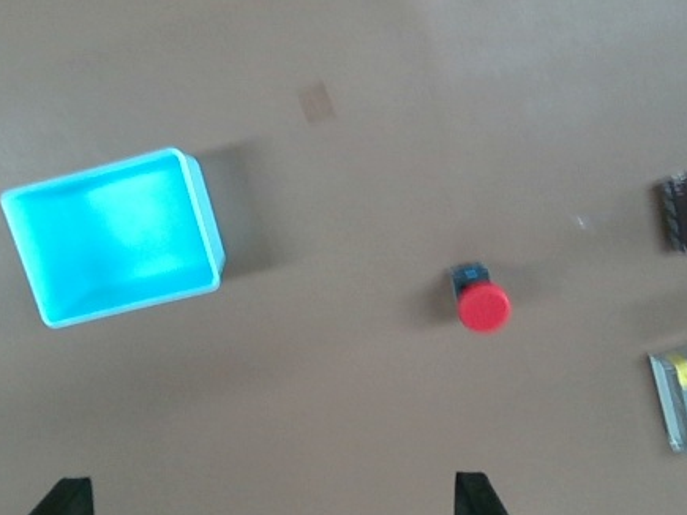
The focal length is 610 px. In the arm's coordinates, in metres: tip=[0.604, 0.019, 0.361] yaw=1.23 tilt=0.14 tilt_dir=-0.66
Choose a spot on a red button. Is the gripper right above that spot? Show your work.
Red button: at (485, 305)
Spot straight below the gripper: (322, 235)
Gap right in the picture ≈ 0.124 m
Gap up in the picture ≈ -0.041 m
Picture right, in the arm's axes = (cos(yaw), sin(yaw)) = (cos(1.23), sin(1.23)) = (0.334, 0.942)
Picture up, in the arm's axes = (-sin(yaw), cos(yaw)) = (-0.942, 0.334)
Move = gap right × picture right + gap up × picture up = 0.124 × (0.334, 0.942) + (-0.041) × (-0.942, 0.334) = (0.080, 0.103) m
Target = tip + move = (0.604, 0.019) + (0.080, 0.103) = (0.684, 0.122) m
Distance to move = √(0.080² + 0.103²) = 0.130 m
Lined up (within 0.02 m)? 0.130 ≥ 0.02, so no
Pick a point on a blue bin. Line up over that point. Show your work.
Blue bin: at (119, 236)
Spot straight below the gripper: (322, 235)
Gap right in the picture ≈ -0.178 m
Gap up in the picture ≈ 0.002 m
Picture right, in the arm's axes = (cos(yaw), sin(yaw)) = (cos(1.23), sin(1.23)) = (0.334, 0.942)
Picture up, in the arm's axes = (-sin(yaw), cos(yaw)) = (-0.942, 0.334)
Move = gap right × picture right + gap up × picture up = -0.178 × (0.334, 0.942) + 0.002 × (-0.942, 0.334) = (-0.061, -0.167) m
Target = tip + move = (0.604, 0.019) + (-0.061, -0.167) = (0.543, -0.148) m
Distance to move = √((-0.061)² + (-0.167)²) = 0.178 m
Already lined up (within 0.02 m)? 0.178 ≥ 0.02, so no
